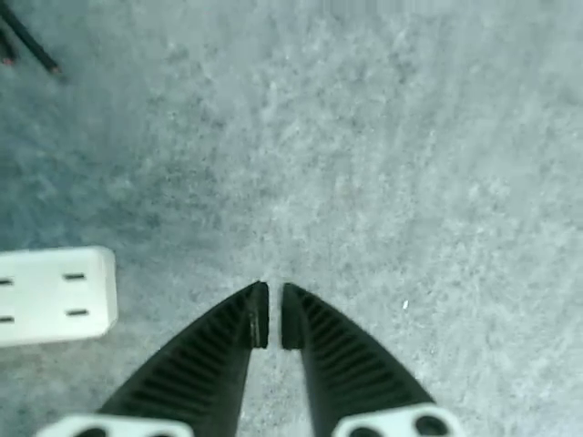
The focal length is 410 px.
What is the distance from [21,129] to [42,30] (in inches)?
1.37

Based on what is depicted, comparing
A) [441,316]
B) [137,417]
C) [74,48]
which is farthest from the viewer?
[441,316]

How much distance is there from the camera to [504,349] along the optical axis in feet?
0.56

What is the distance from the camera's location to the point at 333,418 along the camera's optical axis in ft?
0.26

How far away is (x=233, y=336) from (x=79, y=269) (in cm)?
6.7

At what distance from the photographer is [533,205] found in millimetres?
162

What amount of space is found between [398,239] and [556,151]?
0.227 ft

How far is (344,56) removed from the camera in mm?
148

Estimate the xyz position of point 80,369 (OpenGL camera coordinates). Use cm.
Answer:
(-8.5, -5.8, -15.9)

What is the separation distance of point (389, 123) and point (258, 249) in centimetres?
6.8

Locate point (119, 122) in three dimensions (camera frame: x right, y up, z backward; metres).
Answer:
(-0.065, 0.034, -0.146)

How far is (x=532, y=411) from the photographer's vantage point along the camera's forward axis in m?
0.17

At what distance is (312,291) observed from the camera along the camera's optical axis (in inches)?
6.36

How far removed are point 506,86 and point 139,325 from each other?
0.17 meters

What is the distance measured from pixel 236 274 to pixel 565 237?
0.13 m

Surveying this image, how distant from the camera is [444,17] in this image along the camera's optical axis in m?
0.15

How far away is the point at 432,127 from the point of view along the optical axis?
0.15 m

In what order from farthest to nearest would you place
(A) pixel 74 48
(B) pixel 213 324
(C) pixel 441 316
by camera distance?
(C) pixel 441 316
(A) pixel 74 48
(B) pixel 213 324

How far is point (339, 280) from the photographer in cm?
16.2

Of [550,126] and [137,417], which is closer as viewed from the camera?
[137,417]

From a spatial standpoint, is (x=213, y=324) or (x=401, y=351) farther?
(x=401, y=351)

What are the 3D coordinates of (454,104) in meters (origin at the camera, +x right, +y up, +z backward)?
(0.056, 0.043, -0.153)

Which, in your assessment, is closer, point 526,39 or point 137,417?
point 137,417
